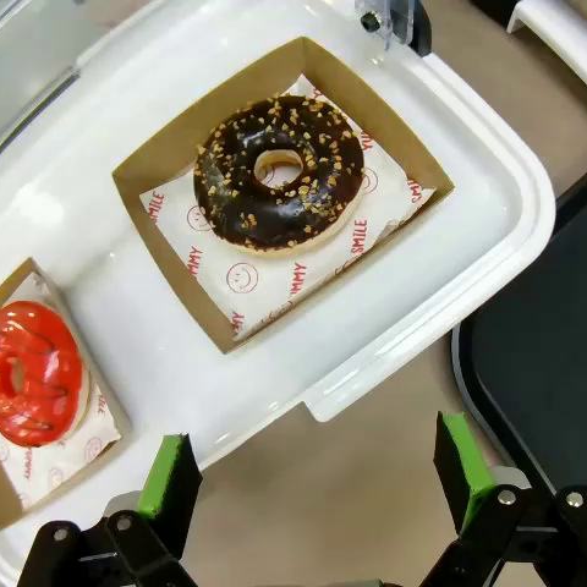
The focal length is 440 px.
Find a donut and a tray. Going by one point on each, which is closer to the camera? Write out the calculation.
Donut: at (301, 131), depth ~ 21.6 cm
Tray: at (26, 201), depth ~ 27.9 cm
Compare the depths: 21.6 < 27.9
Answer: donut
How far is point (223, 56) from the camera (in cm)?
26.6
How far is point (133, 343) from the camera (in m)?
0.25
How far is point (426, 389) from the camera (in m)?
0.23
